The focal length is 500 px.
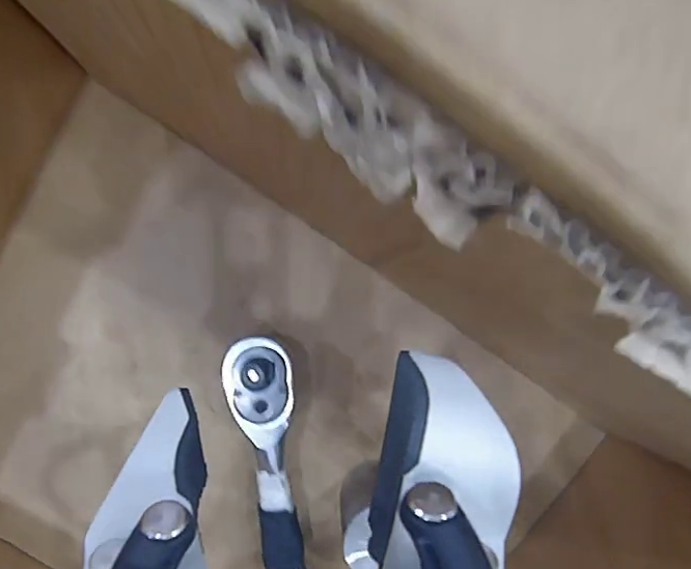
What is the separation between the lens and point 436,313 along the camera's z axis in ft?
0.748

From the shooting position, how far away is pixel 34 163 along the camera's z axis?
0.695ft

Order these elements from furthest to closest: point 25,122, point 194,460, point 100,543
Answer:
point 25,122, point 194,460, point 100,543

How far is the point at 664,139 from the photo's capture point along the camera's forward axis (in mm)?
78

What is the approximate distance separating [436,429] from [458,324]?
13.4cm

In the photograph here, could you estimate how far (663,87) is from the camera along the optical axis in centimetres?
7.7

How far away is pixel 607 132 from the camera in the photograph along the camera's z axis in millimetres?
78

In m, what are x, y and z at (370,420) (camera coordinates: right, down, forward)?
(0.011, 0.067, 0.232)

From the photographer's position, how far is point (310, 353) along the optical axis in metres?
0.229

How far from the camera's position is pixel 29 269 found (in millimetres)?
219

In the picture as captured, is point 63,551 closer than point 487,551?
No

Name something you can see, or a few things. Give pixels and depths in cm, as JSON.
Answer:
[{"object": "ratchet wrench", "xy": [266, 425], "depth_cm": 20.7}]

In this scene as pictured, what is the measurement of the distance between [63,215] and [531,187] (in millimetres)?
206

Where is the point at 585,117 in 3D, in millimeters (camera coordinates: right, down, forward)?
(34, -23, 78)

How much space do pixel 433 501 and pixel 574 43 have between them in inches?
2.83

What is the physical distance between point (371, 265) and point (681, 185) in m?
0.149

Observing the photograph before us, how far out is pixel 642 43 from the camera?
0.247 ft

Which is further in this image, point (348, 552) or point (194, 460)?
point (348, 552)
